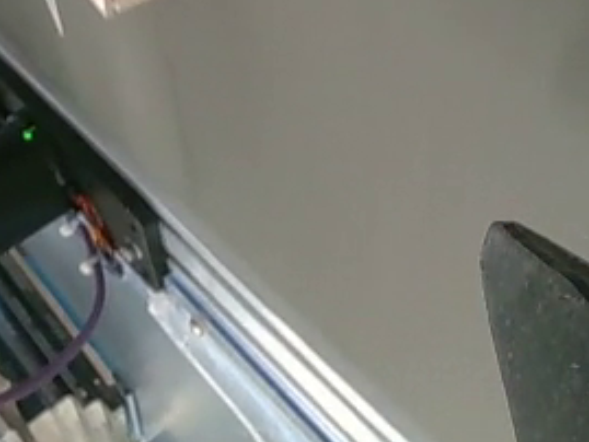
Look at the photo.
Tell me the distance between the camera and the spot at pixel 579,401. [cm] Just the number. 11.3
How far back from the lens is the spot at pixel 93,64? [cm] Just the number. 37.5
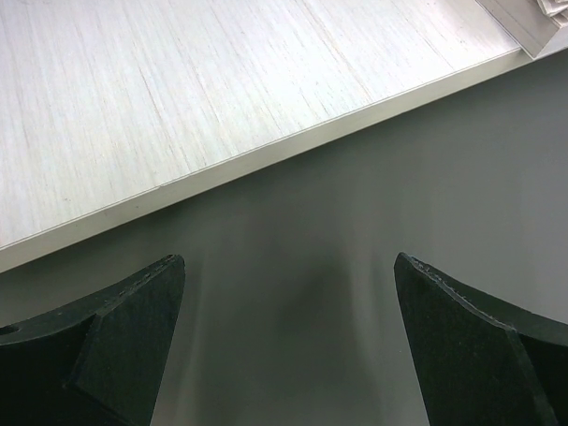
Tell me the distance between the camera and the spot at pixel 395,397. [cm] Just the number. 16.4
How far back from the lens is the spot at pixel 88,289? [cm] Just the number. 18.8
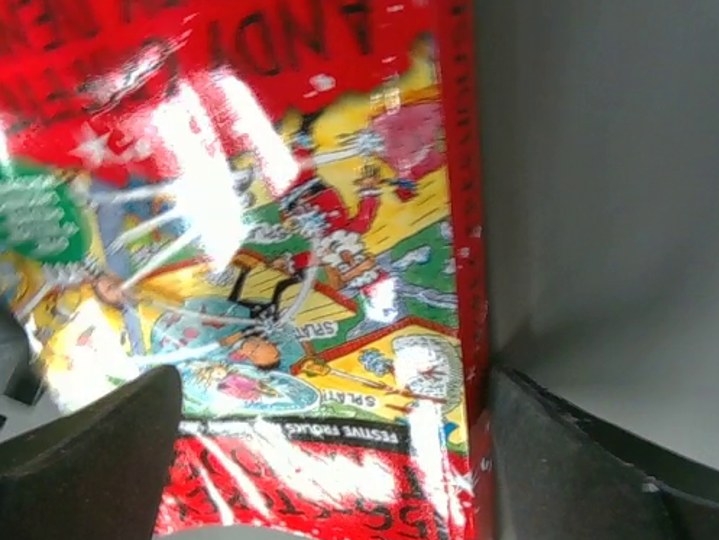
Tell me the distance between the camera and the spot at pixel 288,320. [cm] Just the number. 13.4
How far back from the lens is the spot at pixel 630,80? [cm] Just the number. 10.0
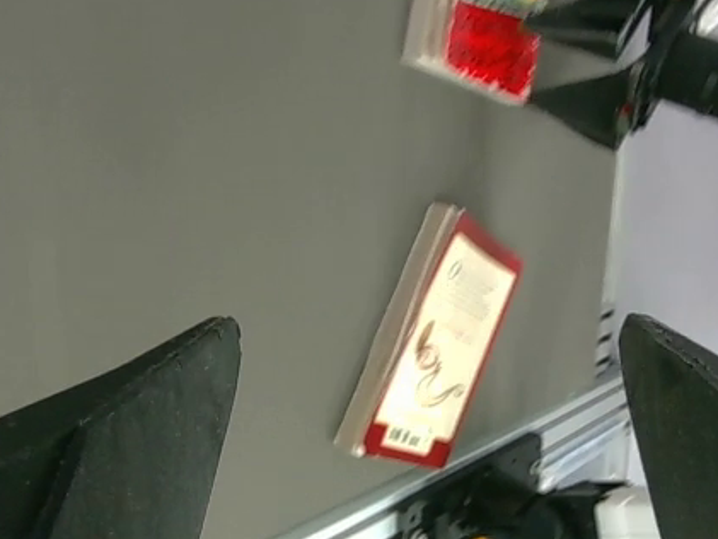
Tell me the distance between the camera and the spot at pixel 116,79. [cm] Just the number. 35.3
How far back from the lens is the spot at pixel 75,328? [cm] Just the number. 36.8
